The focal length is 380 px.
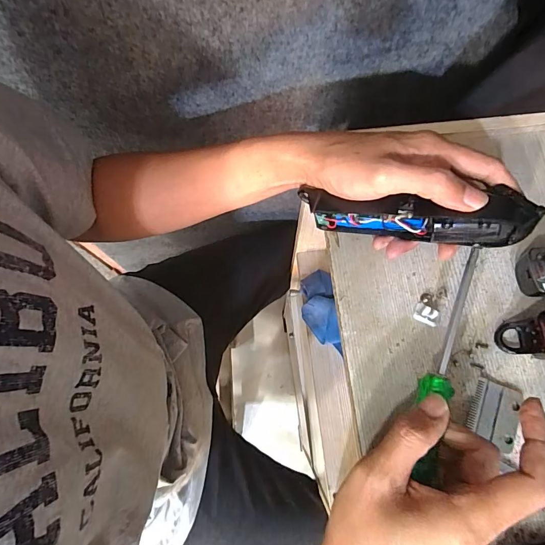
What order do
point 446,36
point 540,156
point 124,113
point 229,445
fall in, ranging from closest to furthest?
point 540,156
point 446,36
point 124,113
point 229,445

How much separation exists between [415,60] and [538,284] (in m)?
0.285

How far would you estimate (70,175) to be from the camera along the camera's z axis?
0.350 m

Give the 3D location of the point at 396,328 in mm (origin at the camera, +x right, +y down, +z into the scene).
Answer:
(100, 45, 301)

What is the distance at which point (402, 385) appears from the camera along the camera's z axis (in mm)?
289

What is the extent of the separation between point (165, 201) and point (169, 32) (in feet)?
0.512

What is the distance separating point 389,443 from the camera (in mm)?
226

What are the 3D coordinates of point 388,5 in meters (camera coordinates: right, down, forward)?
(0.108, -0.249, 0.352)

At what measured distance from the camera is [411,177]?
9.76 inches

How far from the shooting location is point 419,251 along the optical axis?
0.318m

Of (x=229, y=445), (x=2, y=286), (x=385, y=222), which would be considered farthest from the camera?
(x=229, y=445)

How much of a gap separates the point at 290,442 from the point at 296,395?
13.2cm

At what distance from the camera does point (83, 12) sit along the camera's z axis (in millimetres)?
322

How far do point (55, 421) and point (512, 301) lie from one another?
1.188 ft

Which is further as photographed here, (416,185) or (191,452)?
(191,452)

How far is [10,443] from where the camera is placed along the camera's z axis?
0.222 metres

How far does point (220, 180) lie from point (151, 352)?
225mm

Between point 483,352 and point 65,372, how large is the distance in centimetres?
32.2

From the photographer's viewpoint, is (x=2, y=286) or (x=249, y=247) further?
(x=249, y=247)

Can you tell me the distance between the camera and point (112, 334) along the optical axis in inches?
14.02

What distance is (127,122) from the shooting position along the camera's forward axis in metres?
0.451

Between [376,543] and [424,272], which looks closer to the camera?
[376,543]

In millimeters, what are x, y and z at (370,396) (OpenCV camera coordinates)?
(75, 95, 288)
